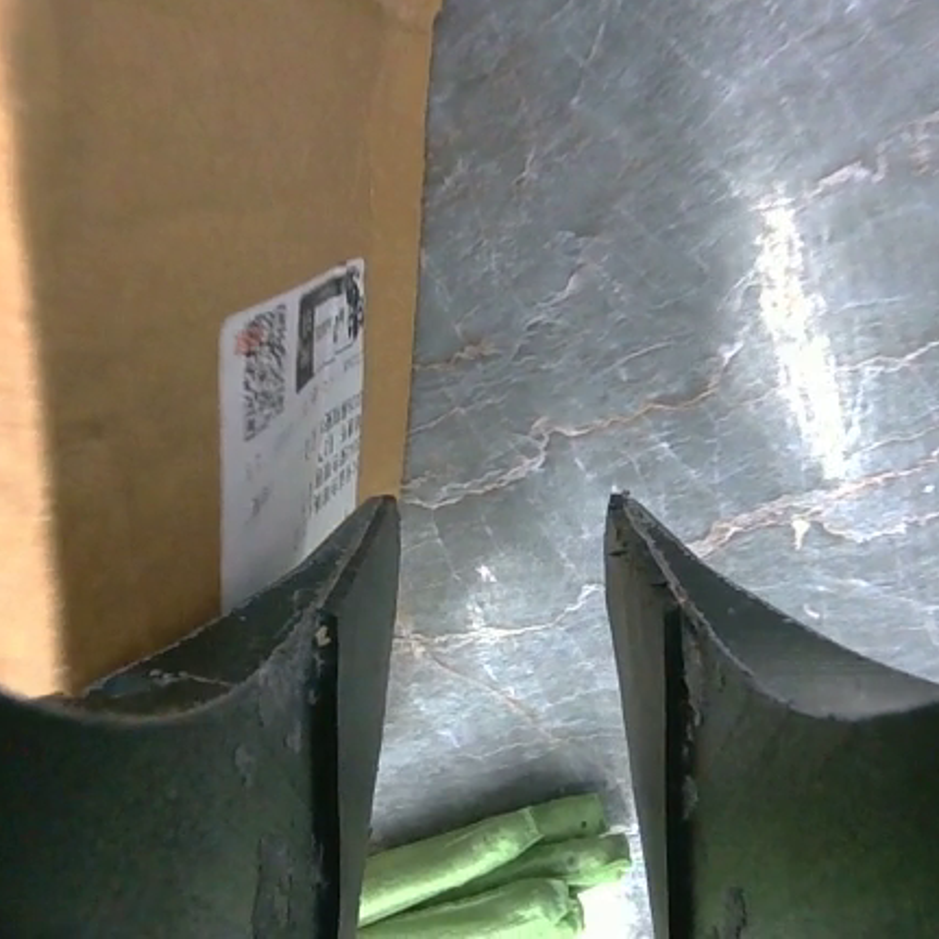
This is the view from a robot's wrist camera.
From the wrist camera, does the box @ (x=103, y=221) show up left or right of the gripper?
Left.
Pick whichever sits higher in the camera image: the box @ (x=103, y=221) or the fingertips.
The box @ (x=103, y=221).
